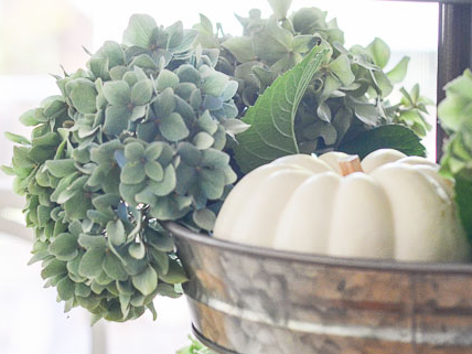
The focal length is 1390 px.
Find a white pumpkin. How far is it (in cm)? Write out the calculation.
Pixel: (347, 208)
Endpoints: (226, 202), (456, 213)
Size in pixels = √((456 − 226)² + (213 − 202)²) = 230 px
Real size ≈ 9.0 cm
Distance = focal length × real size ÷ size in pixels = 1390 × 9.0 ÷ 230 = 54.4 cm
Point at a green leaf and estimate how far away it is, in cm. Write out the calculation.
Pixel: (276, 116)
Endpoints: (243, 171), (319, 45)
Size in pixels = √((319 − 243)² + (171 − 45)²) = 147 px
Real size ≈ 6.5 cm
Distance = focal length × real size ÷ size in pixels = 1390 × 6.5 ÷ 147 = 61.5 cm
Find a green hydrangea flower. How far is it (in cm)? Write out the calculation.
Pixel: (127, 168)
Endpoints: (78, 304), (175, 24)
Size in pixels = √((175 − 78)² + (304 − 24)²) = 296 px
Real size ≈ 12.9 cm
Distance = focal length × real size ÷ size in pixels = 1390 × 12.9 ÷ 296 = 60.6 cm
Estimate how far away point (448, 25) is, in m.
0.647
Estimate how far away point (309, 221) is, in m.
0.542
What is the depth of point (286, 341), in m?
0.544
